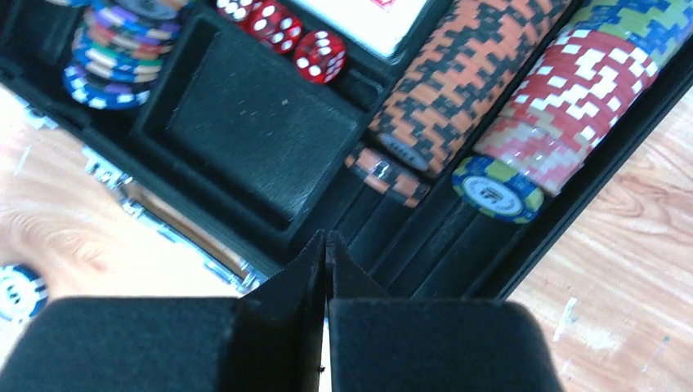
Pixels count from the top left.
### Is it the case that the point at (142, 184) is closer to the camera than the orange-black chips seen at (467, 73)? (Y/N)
N

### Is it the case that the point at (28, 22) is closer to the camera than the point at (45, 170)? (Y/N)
Y

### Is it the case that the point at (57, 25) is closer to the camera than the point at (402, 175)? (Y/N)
N

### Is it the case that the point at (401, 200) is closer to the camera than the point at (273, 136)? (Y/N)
Y

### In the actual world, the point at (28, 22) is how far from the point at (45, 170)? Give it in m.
0.090 meters

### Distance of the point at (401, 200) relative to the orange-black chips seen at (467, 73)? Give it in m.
0.057 meters

